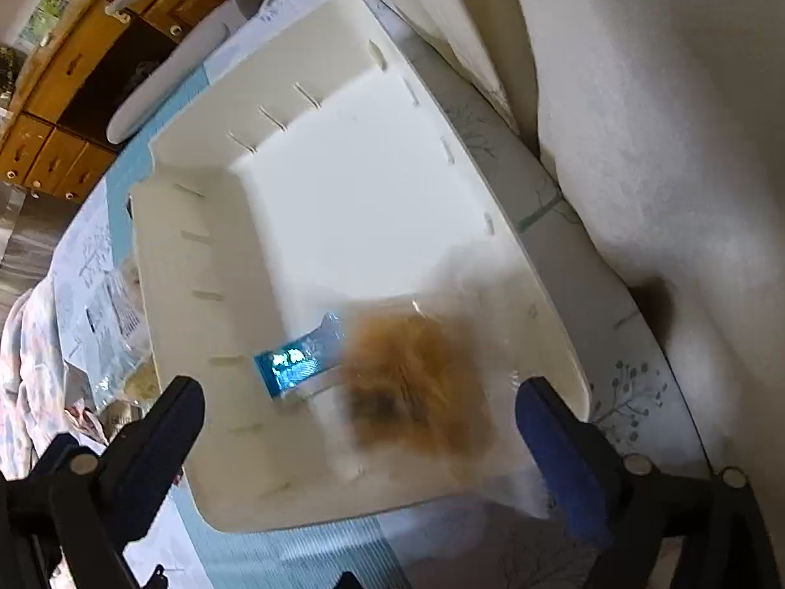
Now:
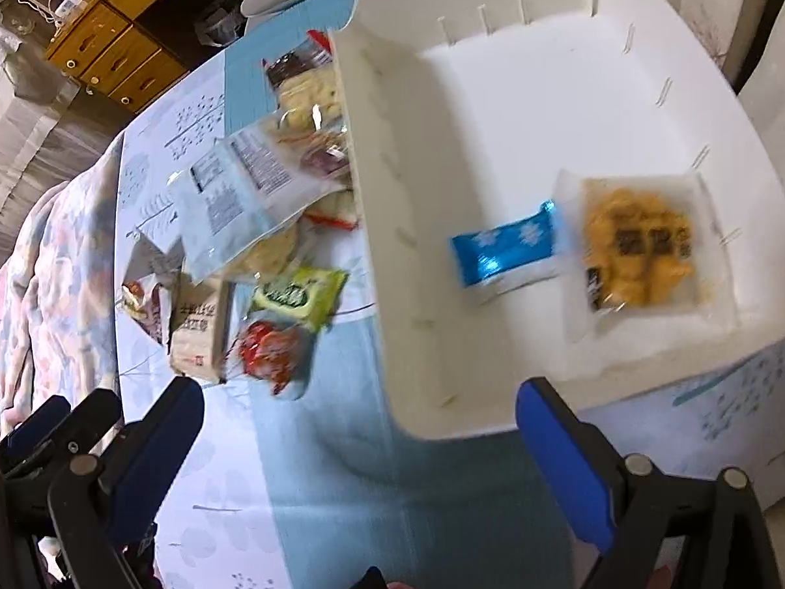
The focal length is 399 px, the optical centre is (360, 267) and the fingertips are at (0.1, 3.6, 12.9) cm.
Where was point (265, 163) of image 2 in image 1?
[124, 308]
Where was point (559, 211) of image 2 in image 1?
[337, 323]
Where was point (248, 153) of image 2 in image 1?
[115, 297]
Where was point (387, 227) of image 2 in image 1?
[196, 359]
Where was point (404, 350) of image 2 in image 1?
[223, 458]
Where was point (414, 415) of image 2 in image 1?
[223, 512]
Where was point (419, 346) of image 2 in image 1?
[242, 449]
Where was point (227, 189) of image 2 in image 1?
[106, 331]
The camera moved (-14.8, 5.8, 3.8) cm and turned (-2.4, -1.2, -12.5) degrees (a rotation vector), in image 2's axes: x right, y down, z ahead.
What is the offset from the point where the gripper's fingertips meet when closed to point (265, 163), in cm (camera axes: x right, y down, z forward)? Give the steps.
Same point in image 1: (124, 308)
Lens distortion: too large to triangulate
Estimated depth ≈ 30.5 cm
Right of the camera ≈ -7.6 cm
Down from the camera ≈ -8.2 cm
From the fingertips = (right, down, depth) - fingertips = (-7.6, -8.2, 30.5) - (0.1, 3.6, 12.9) = (-7.7, -11.8, 17.6) cm
Between the fingers? no
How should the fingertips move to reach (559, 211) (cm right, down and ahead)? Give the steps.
Same point in image 1: (337, 323)
Lens distortion: too large to triangulate
Estimated depth ≈ 23.1 cm
Right of the camera ≈ 12.7 cm
Down from the camera ≈ -3.6 cm
From the fingertips = (right, down, depth) - fingertips = (12.7, -3.6, 23.1) - (0.1, 3.6, 12.9) = (12.6, -7.2, 10.2) cm
Between the fingers? no
